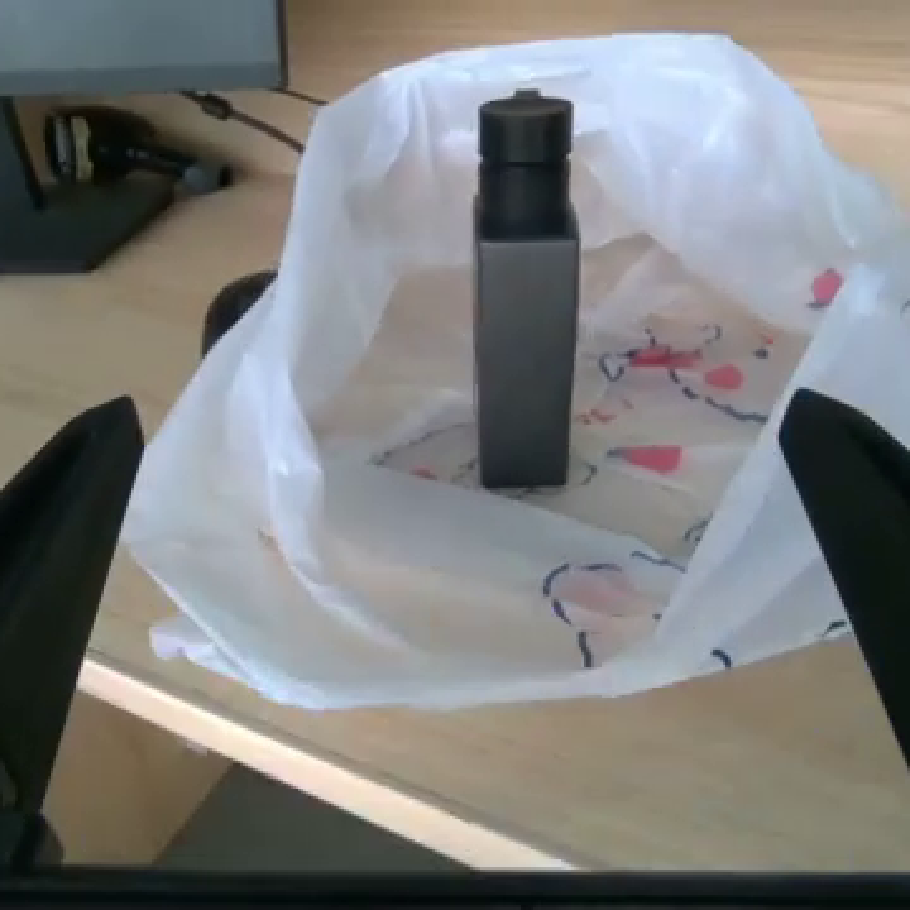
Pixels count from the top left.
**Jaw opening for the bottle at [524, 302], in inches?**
1.3 in

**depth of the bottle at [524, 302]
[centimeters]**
28.0 cm

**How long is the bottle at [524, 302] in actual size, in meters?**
0.142 m

